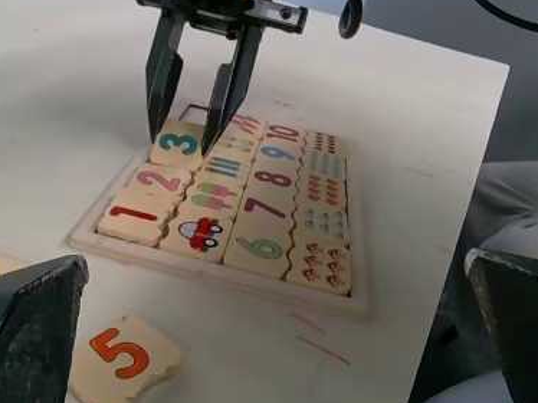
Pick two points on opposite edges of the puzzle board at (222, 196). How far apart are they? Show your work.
Physical span ~ 12.6 cm
Endpoints: (121, 172), (363, 230)
Span in the image = sqrt((363 - 121)**2 + (230 - 172)**2) = 249 px
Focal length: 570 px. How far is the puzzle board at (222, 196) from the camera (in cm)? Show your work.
Depth = focal length * physical span / span in the image = 570 * 12.6 / 249 = 28.8 cm
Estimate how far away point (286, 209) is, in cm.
28.8
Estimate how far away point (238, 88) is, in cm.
33.2
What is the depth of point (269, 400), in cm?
18.3
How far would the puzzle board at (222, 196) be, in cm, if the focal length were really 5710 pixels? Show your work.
Depth = focal length * physical span / span in the image = 5710 * 12.6 / 249 = 288.9 cm
